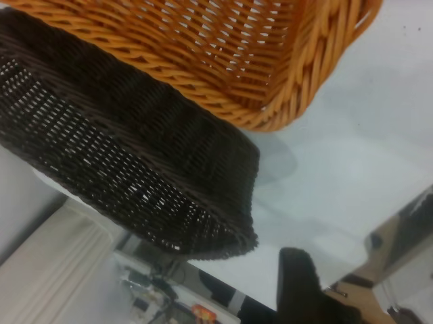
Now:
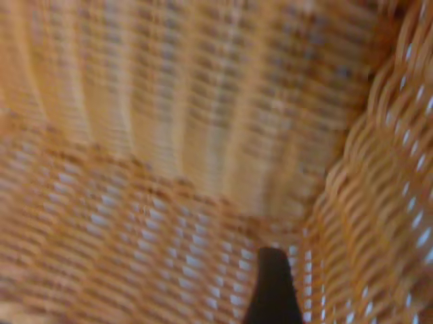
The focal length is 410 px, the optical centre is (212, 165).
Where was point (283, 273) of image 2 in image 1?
on the gripper
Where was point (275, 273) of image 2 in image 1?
on the gripper
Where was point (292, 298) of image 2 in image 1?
on the gripper
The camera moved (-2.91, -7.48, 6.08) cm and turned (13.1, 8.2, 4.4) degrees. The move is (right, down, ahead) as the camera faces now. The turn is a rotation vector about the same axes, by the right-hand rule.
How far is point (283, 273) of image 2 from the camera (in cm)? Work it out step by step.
In image 1: it moves with the camera, so can't triangulate
Estimated depth ≈ 10.5 cm
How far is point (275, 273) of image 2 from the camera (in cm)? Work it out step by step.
In image 1: it moves with the camera, so can't triangulate
Estimated depth ≈ 10.4 cm
